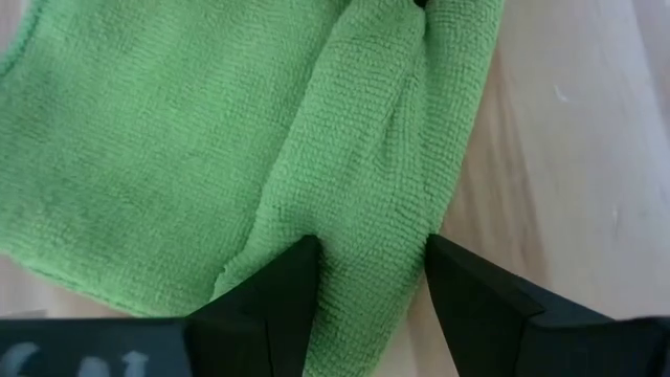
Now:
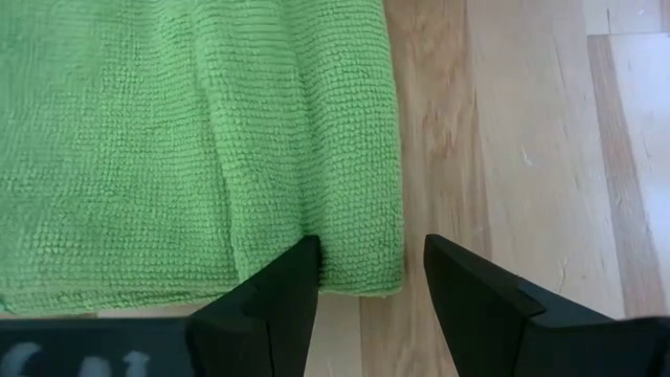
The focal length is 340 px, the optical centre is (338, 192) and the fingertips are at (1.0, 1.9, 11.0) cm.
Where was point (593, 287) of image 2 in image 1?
[654, 223]
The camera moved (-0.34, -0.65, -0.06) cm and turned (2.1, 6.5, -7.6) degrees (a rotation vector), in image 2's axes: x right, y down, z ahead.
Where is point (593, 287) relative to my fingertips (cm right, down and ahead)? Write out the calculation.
Same point in image 1: (654, 223)
Lens distortion: small
With the camera's turn undone = (654, 223) rotated by (-2.1, -6.5, 7.6) degrees = (584, 268)
Parallax in y = 268 − 287 = -19 px
Pixels from centre = 268 − 192 = 76 px
Depth = (focal length × move down − pixels from centre × move ahead) / parallax = (340 × (-0.65) − 76 × (-0.06)) / (-19) = (-221 − (-4.56)) / (-19) = -216.44 / (-19) = 11.4 cm
Right of the camera ≈ 8.7 cm
Down from the camera ≈ 3.2 cm
Offset = (right, down, depth) − fingertips = (8.7, 3.2, 11.4) − (1.0, 1.9, 11.0) = (7.7, 1.3, 0.4) cm
Would closing now pinch that exact spot? no
